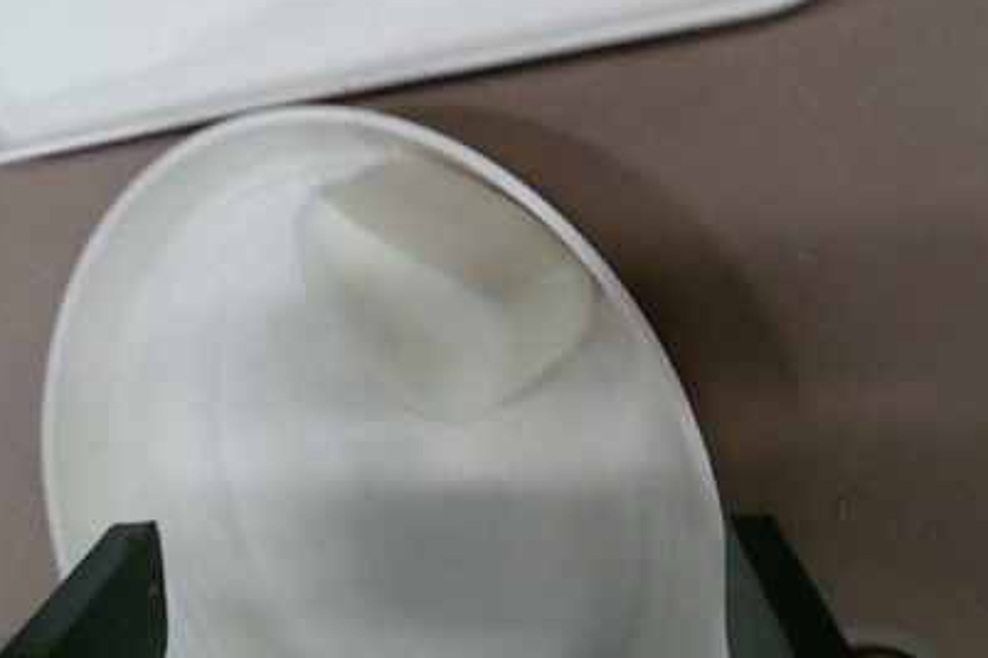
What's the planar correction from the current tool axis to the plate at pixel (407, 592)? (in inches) left: 0.6, then down: 2.1
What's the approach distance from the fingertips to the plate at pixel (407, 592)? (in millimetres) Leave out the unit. 74
